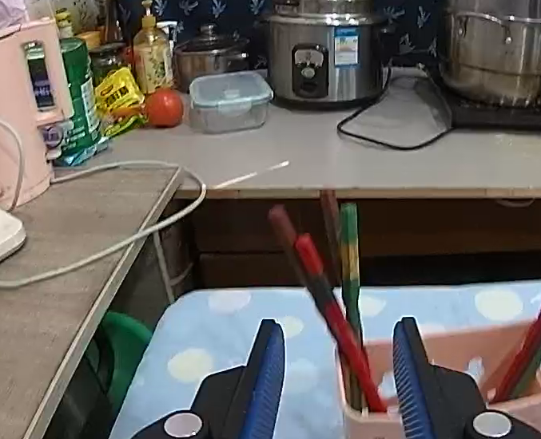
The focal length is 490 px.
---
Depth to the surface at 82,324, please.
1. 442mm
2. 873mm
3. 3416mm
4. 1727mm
1. 442mm
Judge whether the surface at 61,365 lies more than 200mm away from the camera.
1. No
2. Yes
2. Yes
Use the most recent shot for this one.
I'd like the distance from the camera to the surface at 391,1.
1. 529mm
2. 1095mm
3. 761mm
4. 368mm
2. 1095mm
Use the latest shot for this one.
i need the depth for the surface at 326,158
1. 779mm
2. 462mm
1. 779mm
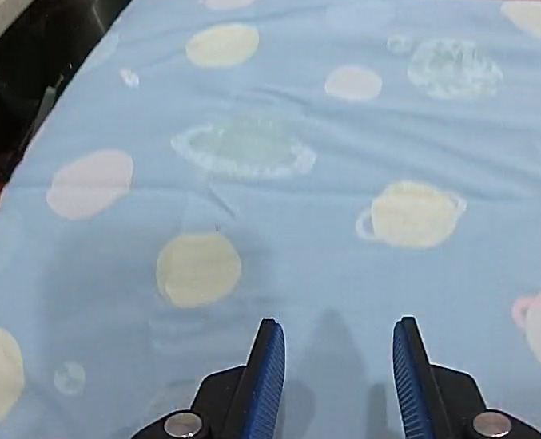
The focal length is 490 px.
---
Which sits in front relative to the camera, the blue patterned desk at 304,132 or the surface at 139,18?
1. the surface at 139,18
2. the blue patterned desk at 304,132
2. the blue patterned desk at 304,132
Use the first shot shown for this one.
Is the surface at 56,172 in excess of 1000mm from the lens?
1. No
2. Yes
1. No
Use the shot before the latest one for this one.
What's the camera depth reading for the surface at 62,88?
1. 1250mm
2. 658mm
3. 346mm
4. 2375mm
2. 658mm
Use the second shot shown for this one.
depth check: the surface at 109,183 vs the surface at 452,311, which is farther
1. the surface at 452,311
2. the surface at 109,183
2. the surface at 109,183
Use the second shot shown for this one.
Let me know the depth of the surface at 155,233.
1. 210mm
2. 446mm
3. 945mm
1. 210mm
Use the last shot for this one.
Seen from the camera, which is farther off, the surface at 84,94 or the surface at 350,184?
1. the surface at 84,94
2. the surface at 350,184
1. the surface at 84,94
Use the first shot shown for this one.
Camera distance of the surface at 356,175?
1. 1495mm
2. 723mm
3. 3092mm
2. 723mm
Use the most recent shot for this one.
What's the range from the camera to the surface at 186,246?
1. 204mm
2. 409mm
1. 204mm
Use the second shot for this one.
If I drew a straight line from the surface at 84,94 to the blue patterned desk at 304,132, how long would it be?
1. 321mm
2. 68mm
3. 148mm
3. 148mm
